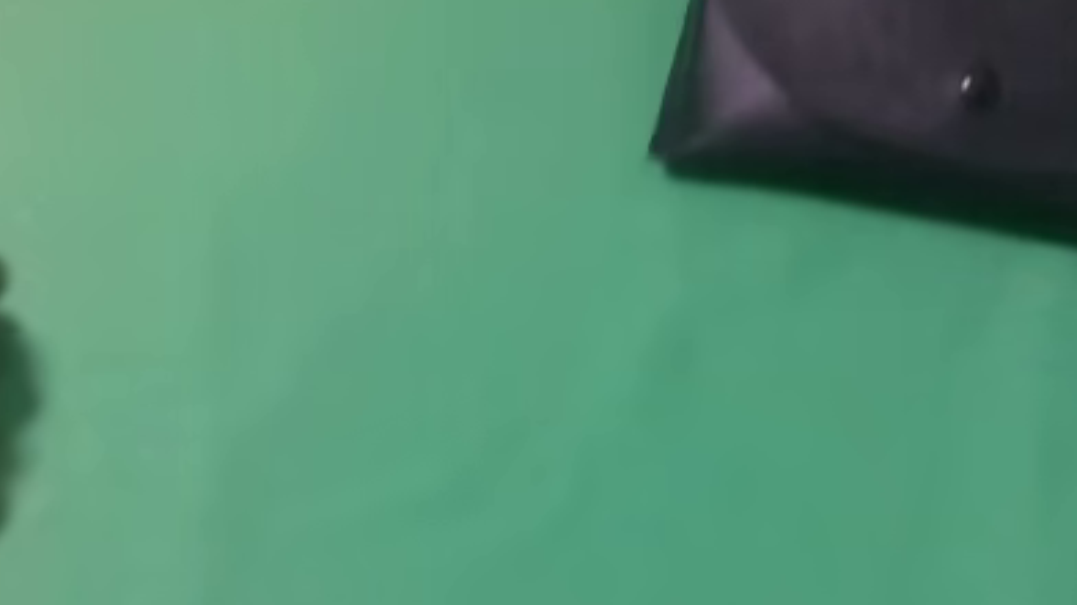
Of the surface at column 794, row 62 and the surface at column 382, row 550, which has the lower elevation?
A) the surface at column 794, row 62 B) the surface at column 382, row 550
B) the surface at column 382, row 550
